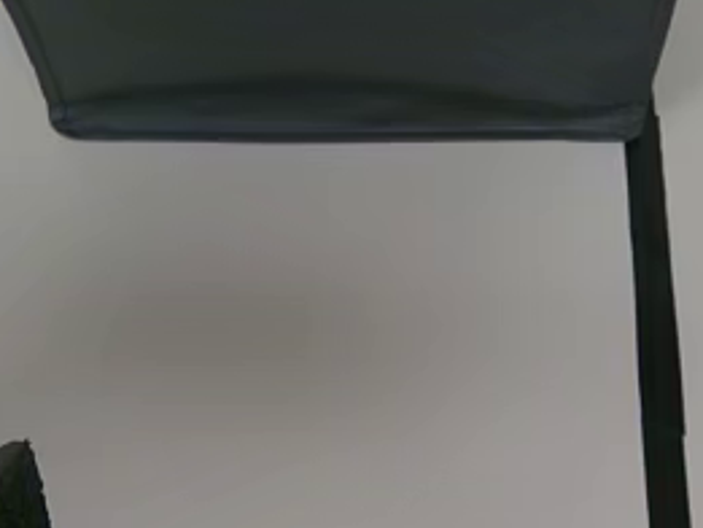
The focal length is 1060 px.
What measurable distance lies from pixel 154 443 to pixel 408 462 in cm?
11.0

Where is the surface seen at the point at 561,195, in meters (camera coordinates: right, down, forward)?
(0.104, -0.033, 0.522)

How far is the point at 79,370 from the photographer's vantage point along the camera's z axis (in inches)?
19.15

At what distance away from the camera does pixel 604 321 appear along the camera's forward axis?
48.3 centimetres

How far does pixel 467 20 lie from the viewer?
47.3cm

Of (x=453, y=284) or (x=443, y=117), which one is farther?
(x=443, y=117)

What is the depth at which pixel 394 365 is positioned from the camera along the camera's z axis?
478 mm

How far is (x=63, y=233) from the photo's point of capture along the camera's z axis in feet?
1.73

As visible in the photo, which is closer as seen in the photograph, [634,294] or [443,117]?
[634,294]

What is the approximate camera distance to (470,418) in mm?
462

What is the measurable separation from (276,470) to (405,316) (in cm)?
9.3

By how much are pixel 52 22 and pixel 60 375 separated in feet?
0.51

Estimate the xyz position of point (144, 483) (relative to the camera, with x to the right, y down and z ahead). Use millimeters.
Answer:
(-88, 94, 456)

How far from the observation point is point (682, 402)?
0.46m

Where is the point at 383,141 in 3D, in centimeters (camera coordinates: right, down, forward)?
(1.7, -6.0, 54.2)

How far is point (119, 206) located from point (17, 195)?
0.05m

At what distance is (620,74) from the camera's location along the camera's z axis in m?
0.51

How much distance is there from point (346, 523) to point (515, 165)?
7.94 inches

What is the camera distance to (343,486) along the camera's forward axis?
44.9 centimetres

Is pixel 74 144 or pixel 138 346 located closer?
pixel 138 346

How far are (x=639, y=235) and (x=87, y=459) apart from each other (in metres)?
0.27
